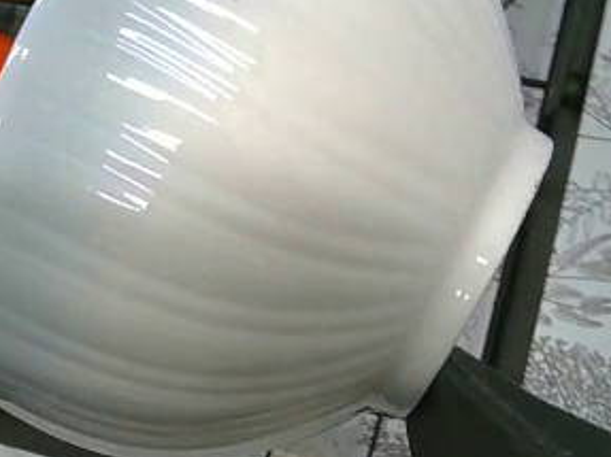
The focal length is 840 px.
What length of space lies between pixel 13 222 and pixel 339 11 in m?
0.049

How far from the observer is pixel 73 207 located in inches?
3.96

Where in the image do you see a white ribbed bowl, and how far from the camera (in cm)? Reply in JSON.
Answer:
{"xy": [245, 128], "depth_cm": 10.1}

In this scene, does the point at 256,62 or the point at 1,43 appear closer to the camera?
the point at 256,62

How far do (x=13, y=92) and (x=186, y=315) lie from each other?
3.5 cm

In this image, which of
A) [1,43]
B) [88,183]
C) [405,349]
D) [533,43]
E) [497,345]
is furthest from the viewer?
[533,43]

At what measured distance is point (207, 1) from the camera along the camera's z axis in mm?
101

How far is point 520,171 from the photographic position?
0.416ft

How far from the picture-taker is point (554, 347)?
1.073 feet

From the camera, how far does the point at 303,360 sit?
0.117 metres

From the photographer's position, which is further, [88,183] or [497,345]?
[497,345]

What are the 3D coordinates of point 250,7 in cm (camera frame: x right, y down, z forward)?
(-0.7, -2.7, 10.2)

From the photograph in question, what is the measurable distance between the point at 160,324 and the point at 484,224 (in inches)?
1.91

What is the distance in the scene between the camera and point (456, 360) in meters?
0.128

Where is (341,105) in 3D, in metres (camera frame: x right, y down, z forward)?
(0.004, -0.015, 0.106)

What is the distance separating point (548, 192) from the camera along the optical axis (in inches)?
11.02

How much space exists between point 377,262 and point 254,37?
34mm

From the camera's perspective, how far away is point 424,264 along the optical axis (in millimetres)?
118
